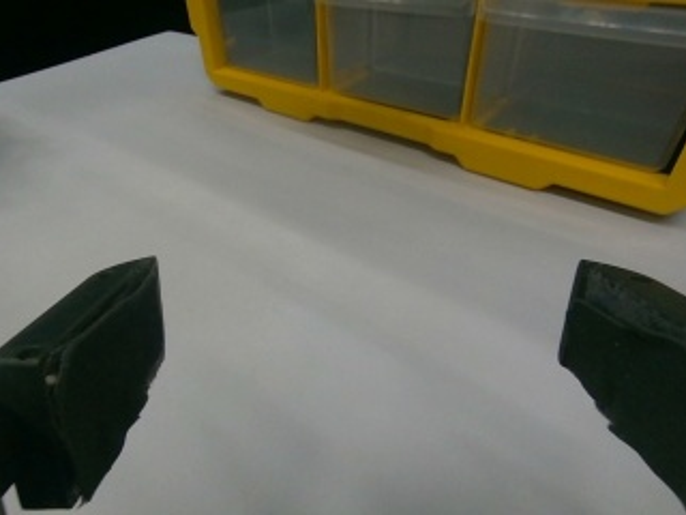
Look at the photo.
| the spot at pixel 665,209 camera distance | 10 in |
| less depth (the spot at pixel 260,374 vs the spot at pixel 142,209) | the spot at pixel 260,374 |
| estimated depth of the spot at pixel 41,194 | 12 in |
